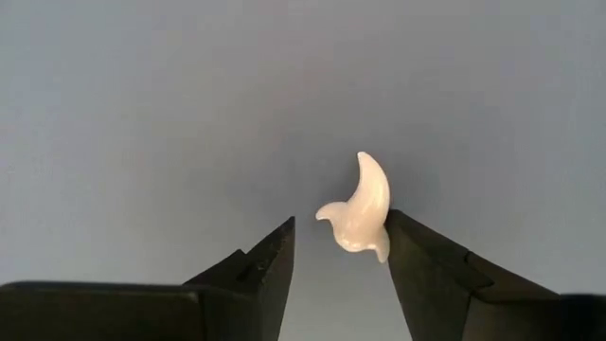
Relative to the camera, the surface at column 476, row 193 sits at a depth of 116 millimetres.
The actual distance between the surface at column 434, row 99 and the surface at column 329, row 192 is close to 51 millimetres.
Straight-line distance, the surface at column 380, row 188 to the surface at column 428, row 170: 23 millimetres.
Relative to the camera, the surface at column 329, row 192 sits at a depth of 120 millimetres.
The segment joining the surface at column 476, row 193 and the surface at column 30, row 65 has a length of 176 millimetres.
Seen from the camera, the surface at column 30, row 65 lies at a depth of 115 millimetres.
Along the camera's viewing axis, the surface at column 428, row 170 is 115 millimetres out.
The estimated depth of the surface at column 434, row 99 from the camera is 109 millimetres.
